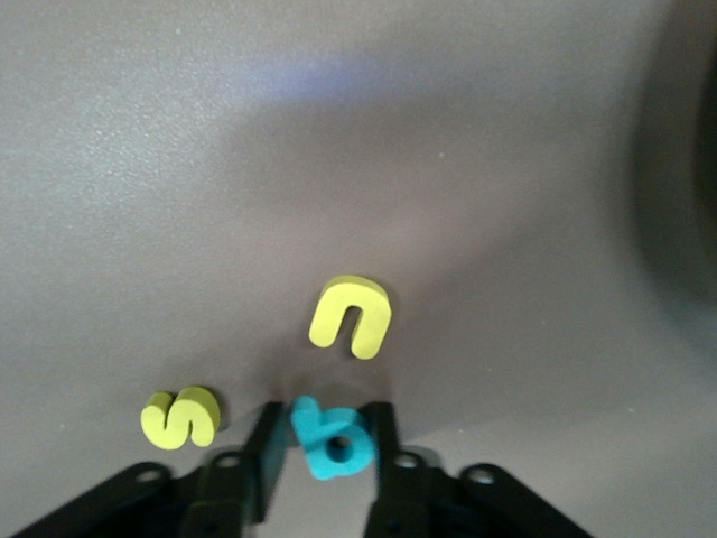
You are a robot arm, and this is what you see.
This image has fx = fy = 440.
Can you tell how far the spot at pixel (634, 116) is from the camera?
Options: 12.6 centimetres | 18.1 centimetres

12.6 centimetres

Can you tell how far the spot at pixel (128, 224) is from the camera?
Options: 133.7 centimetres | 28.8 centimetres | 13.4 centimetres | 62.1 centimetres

13.4 centimetres

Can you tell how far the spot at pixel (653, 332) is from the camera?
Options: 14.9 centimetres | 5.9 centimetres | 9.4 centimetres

14.9 centimetres

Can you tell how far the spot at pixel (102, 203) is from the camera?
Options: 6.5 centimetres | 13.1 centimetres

13.1 centimetres

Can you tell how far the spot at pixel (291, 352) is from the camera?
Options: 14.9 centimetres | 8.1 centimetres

14.9 centimetres

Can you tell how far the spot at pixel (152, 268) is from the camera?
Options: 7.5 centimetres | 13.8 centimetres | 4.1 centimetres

13.8 centimetres

